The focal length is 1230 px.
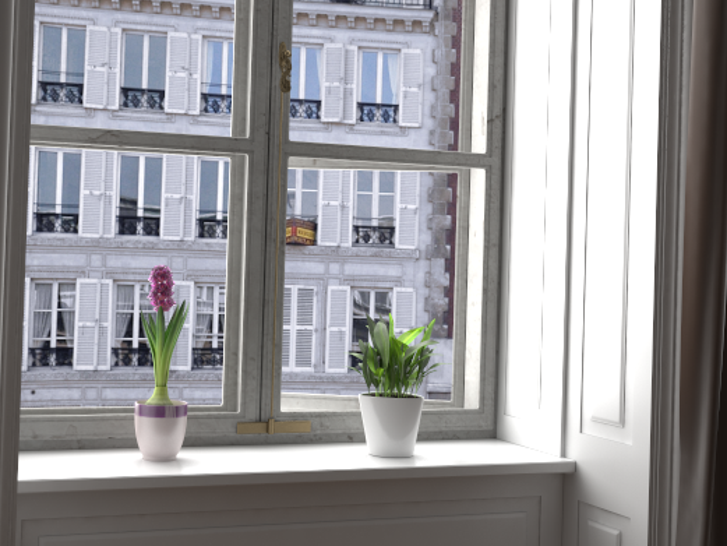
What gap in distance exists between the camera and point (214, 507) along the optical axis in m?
2.91

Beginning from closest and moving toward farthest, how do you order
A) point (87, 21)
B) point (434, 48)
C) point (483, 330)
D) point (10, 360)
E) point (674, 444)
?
point (10, 360) → point (674, 444) → point (483, 330) → point (87, 21) → point (434, 48)

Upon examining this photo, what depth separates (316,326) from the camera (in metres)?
6.35

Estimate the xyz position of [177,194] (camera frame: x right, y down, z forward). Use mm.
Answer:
(-929, -391, 6116)

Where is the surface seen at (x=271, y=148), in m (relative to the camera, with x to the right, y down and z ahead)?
(-0.25, -0.33, 3.27)

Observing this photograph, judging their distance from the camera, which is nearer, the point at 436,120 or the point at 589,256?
the point at 589,256

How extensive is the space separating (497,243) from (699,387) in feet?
2.80

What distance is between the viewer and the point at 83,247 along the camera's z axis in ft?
19.5

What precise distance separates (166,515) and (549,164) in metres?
1.39

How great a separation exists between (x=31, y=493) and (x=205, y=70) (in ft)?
12.3

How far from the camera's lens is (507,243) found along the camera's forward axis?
140 inches

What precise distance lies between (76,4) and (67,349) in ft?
5.52

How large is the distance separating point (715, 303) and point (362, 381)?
3.67m

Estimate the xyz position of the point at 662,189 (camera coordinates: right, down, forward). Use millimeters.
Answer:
(705, -200, 2975)

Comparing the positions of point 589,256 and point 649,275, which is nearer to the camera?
point 649,275

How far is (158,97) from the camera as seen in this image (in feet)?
19.9

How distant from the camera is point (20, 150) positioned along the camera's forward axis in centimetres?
234

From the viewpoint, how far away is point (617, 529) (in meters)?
3.10

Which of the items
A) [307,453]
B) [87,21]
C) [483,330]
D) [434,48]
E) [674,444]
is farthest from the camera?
[434,48]

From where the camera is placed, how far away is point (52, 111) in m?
5.86

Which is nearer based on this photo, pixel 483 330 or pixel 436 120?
pixel 483 330

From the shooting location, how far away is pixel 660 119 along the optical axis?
9.77 ft

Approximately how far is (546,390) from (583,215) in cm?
49
